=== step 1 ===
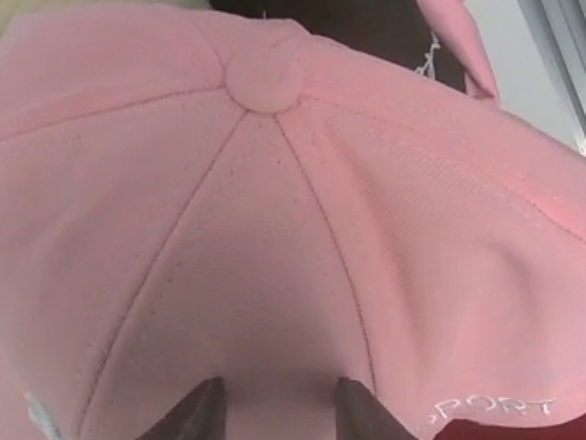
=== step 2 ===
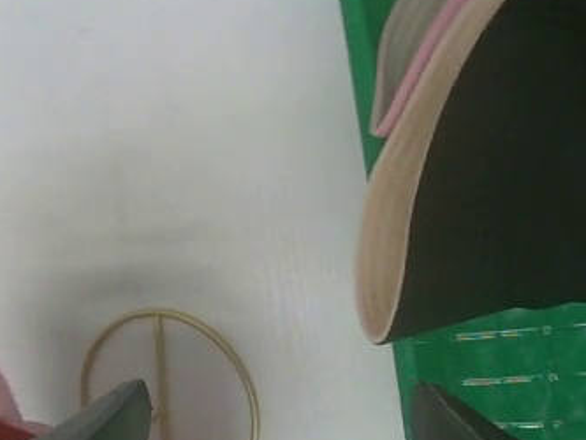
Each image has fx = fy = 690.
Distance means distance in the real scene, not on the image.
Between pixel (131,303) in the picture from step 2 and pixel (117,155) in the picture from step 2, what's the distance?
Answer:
0.101 m or so.
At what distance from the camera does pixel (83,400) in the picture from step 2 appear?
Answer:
That's 0.495 m.
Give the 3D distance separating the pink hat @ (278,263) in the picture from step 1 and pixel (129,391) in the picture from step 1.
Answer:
About 0.045 m.
